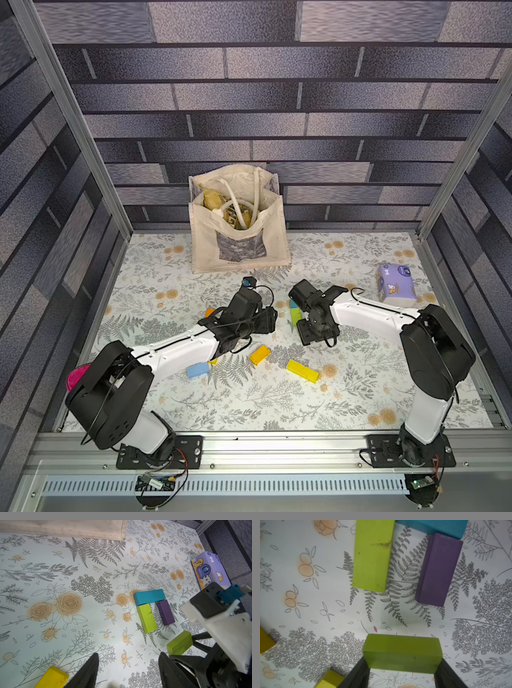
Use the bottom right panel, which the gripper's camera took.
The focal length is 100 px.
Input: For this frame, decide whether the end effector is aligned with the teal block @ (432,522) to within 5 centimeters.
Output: no
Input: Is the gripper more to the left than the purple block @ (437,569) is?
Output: yes
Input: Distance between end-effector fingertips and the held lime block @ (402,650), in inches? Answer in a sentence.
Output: The gap between the jaw tips and the held lime block @ (402,650) is about 1.1 inches.
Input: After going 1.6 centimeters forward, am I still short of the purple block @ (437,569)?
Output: yes
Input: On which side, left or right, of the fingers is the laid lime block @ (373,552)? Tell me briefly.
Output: The laid lime block @ (373,552) lies to the gripper's left.
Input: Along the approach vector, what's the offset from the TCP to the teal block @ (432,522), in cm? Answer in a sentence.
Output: Measured along the approach axis, the fingertips are short of the teal block @ (432,522) by 3.9 centimeters.
